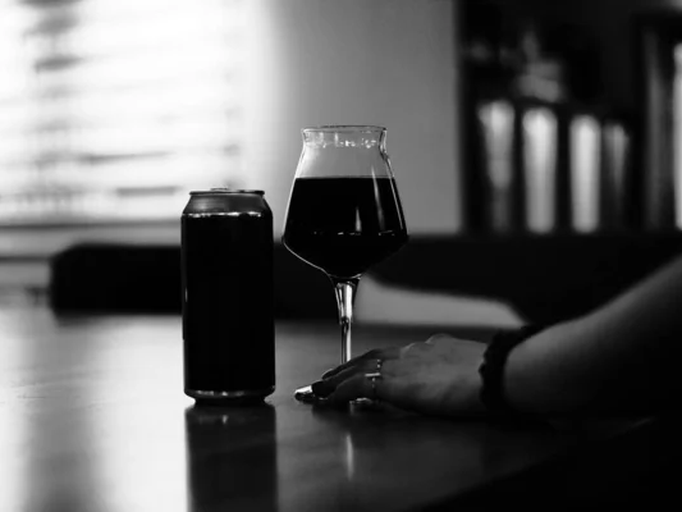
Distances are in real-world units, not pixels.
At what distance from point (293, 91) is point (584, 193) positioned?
1.88 meters

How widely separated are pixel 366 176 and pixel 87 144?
3930mm

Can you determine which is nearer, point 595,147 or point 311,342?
point 311,342

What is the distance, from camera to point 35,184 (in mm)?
4822

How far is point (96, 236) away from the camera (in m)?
4.59

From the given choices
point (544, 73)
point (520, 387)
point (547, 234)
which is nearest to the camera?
point (520, 387)

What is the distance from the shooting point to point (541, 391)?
773mm

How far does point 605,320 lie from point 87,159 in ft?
13.8

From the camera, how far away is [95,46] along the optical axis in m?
4.59

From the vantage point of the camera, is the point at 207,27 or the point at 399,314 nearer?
the point at 399,314

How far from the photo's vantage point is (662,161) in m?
6.04

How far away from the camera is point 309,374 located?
43.6 inches

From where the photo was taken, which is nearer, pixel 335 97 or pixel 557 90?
pixel 335 97

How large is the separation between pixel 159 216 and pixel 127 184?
24 centimetres

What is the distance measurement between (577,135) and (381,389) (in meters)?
4.58

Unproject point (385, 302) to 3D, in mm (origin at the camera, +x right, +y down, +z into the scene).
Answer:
(118, 123, 2702)

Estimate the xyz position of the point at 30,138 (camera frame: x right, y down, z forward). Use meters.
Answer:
(-1.47, -0.55, 4.81)

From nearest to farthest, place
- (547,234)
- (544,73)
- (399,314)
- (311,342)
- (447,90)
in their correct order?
(311,342) < (547,234) < (399,314) < (447,90) < (544,73)

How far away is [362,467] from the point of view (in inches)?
25.9

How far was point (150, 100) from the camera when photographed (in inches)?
175

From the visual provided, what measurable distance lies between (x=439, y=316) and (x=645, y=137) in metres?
3.76

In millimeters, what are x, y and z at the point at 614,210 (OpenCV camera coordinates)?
(1524, -253, 5694)

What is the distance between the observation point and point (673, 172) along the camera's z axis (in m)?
6.14
